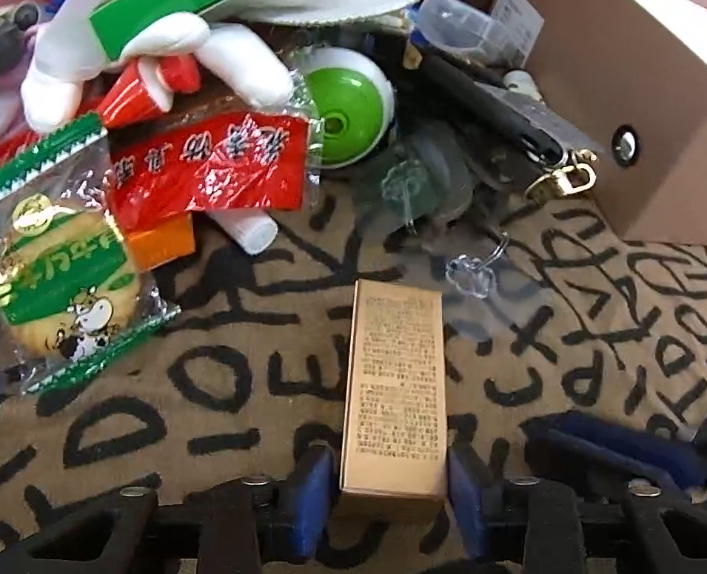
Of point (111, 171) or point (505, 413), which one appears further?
point (505, 413)

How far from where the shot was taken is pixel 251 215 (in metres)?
0.21

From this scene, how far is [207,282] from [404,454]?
0.10 m

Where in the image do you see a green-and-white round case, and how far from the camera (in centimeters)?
(353, 108), 24.2 centimeters

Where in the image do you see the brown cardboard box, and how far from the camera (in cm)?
(697, 119), 23.6 cm

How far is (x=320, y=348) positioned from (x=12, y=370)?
4.39 inches

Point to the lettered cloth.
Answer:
(194,415)

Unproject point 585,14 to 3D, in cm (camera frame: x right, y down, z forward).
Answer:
(15.0, -18.4, 31.3)

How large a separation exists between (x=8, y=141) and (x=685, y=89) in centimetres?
31.8

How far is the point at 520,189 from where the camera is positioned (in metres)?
0.22

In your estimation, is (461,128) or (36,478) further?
(461,128)

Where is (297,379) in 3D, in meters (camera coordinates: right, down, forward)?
(-0.019, 0.032, 0.188)

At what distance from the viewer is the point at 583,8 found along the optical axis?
1.032 feet

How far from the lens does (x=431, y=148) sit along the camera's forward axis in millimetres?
245

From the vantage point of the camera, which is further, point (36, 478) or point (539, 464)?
point (539, 464)

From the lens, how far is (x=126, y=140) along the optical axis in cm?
19.3

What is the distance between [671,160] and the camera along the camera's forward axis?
258 mm

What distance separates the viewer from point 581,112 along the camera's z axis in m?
0.33

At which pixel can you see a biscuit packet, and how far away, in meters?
[64,274], 0.156 meters

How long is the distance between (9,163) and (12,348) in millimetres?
66

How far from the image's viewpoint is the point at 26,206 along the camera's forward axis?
146mm
